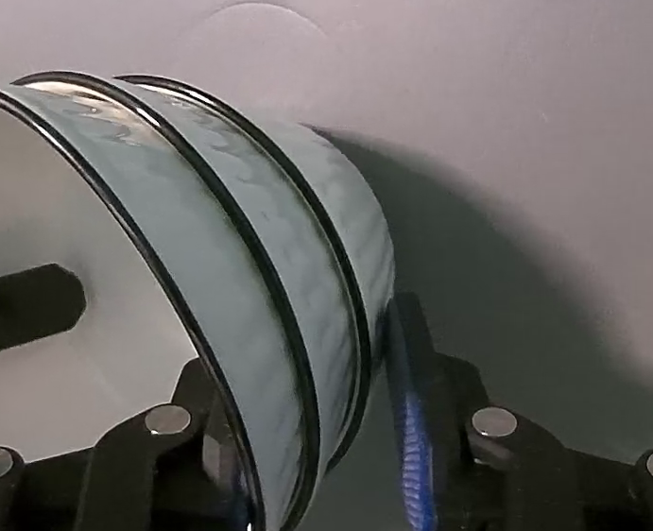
(1) whats closer to the camera the spot at pixel (409, 41) or the spot at pixel (167, 511)
Answer in a sentence.
Solution: Out of the spot at pixel (409, 41) and the spot at pixel (167, 511), closest to the camera is the spot at pixel (167, 511).
(2) Who's farther from the camera here, the spot at pixel (201, 384) or the spot at pixel (547, 227)? Answer in a sentence.
Solution: Of the spot at pixel (201, 384) and the spot at pixel (547, 227), the camera is farther from the spot at pixel (547, 227).
(3) In this picture, how far from the camera is the spot at pixel (605, 169)? Answer in a sentence.
Solution: The estimated depth of the spot at pixel (605, 169) from the camera is 128 millimetres.
(4) distance the spot at pixel (167, 511) and the spot at pixel (605, 169)
Answer in a sentence.
Solution: Measured point to point, the spot at pixel (167, 511) and the spot at pixel (605, 169) are 119 millimetres apart.
